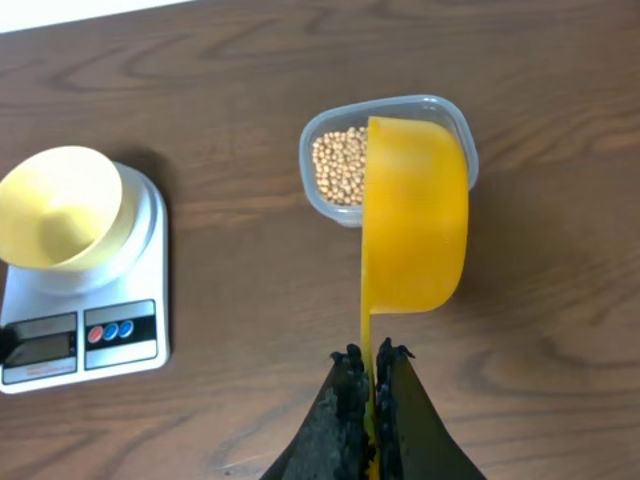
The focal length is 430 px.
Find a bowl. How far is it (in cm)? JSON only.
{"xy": [416, 107], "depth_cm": 42.4}
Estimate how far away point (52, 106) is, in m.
0.528
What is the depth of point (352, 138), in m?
0.426
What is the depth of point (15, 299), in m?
0.407
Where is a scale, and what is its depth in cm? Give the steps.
Pixel: (84, 318)
Endpoints: (7, 279), (165, 277)
Apparent span = √((165 − 7)² + (279 − 277)²) = 158 px
Real span ≈ 15.7 cm
Distance = focal length × real span / apparent span = 430 × 15.7 / 158 = 42.7 cm
